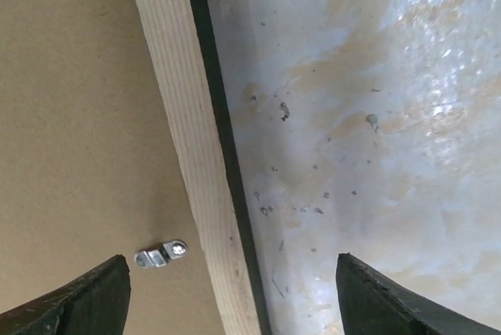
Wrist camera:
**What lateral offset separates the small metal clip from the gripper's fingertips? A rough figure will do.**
Left by 34 millimeters.

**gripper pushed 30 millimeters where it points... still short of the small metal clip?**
No.

